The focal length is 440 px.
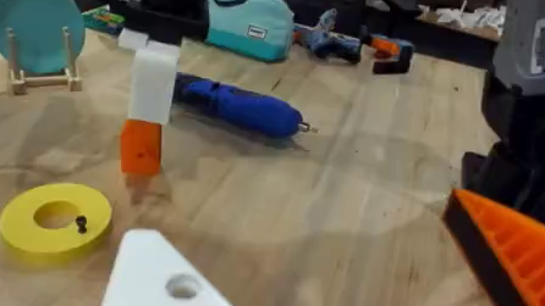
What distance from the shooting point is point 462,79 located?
2.801ft

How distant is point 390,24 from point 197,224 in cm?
162.1

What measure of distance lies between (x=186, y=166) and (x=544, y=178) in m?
0.354

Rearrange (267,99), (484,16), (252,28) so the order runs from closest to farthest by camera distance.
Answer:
(267,99) → (252,28) → (484,16)

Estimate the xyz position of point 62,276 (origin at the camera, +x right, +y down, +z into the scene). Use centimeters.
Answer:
(-16.3, 9.6, 33.0)

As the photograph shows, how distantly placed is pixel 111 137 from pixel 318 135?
10.18 inches

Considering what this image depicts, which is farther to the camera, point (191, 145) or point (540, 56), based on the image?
point (191, 145)

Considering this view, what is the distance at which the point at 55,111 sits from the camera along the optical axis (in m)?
0.535

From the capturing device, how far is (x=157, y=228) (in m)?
0.391

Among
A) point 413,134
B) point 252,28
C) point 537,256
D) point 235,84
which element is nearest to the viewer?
point 537,256

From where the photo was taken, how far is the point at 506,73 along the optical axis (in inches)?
16.63

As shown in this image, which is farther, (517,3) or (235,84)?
(235,84)

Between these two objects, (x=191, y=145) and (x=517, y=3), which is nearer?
(x=517, y=3)

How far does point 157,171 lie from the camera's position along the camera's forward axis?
0.460 m

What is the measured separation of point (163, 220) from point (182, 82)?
23.7 centimetres

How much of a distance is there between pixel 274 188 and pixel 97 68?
35.9 cm

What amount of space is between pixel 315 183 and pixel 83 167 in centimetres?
24.9

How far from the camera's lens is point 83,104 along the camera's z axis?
561 millimetres

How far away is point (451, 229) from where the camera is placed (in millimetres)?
216

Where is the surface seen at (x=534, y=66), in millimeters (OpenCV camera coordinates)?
(222, -73, 402)

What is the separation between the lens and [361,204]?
1.566 feet

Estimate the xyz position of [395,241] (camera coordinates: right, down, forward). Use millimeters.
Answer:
(118, 86, 434)

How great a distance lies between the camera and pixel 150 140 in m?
0.440
